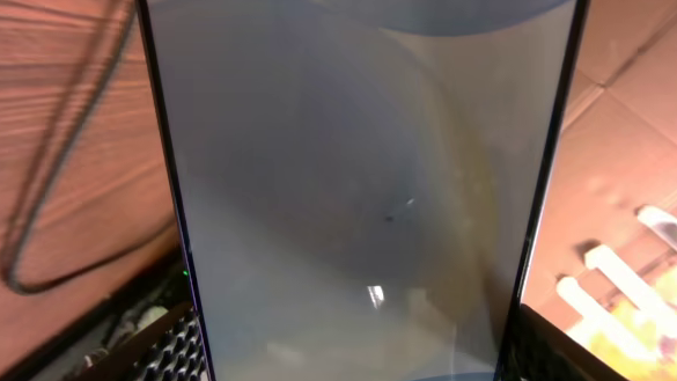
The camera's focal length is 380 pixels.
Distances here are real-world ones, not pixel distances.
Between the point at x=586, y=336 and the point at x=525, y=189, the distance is 115 cm.
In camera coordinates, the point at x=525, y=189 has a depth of 7 cm.
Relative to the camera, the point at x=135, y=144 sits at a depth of 25 cm.
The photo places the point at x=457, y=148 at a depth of 7 cm.
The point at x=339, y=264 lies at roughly 8 cm from the camera.
